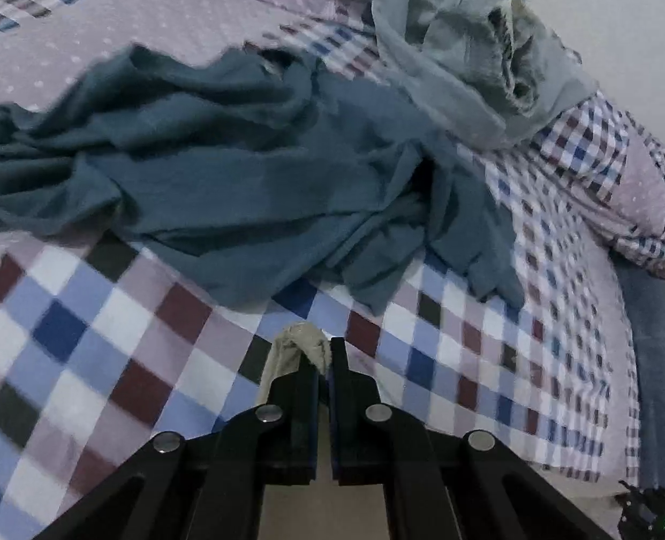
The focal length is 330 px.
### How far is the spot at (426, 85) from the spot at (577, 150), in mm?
Straight line: 407 mm.

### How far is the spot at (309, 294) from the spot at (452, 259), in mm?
Straight line: 127 mm.

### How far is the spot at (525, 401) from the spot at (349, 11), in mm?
Straight line: 545 mm.

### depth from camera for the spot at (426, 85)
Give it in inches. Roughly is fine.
Looks like 13 in.

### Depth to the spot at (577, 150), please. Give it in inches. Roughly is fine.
Roughly 19 in.

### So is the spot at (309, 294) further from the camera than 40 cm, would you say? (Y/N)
N

